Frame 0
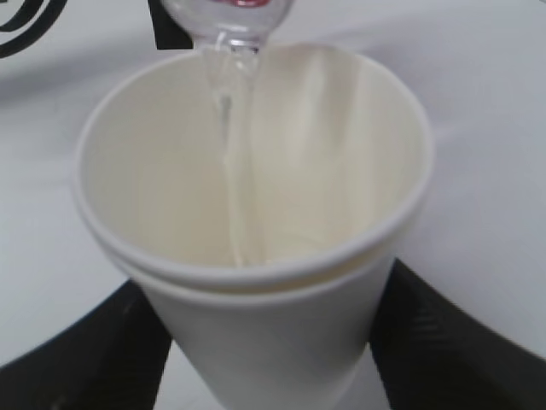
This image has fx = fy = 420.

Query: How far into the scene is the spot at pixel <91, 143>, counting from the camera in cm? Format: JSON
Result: {"value_cm": 9.1}
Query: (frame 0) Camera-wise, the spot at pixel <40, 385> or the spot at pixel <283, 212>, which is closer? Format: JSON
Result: {"value": "spot at pixel <40, 385>"}
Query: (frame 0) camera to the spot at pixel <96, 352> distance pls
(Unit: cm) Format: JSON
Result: {"value_cm": 7.3}
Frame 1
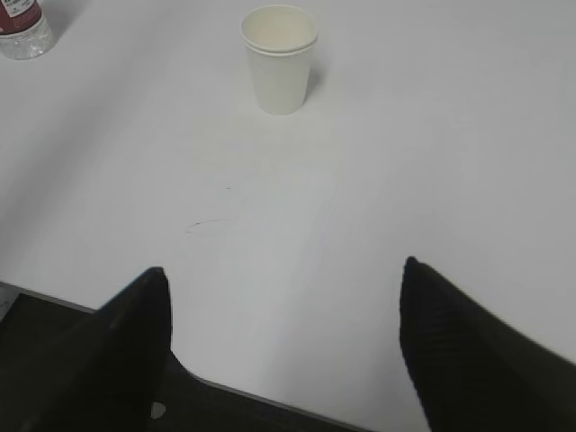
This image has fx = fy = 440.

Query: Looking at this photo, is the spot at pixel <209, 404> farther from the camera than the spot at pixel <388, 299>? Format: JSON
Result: {"value": true}
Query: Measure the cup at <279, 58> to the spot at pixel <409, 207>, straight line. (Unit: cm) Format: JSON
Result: {"value_cm": 18.2}
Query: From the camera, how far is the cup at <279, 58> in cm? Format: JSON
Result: {"value_cm": 40.7}
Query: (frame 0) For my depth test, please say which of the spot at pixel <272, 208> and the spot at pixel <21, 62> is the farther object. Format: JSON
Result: {"value": "spot at pixel <21, 62>"}
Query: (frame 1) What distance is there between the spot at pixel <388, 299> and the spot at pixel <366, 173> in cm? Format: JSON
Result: {"value_cm": 12.9}
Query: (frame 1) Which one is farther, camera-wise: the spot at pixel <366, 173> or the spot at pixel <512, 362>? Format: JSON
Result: {"value": "spot at pixel <366, 173>"}
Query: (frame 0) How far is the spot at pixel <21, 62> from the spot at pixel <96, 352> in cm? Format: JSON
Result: {"value_cm": 41.0}
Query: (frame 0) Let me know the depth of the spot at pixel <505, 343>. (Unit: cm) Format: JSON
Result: {"value_cm": 7.5}
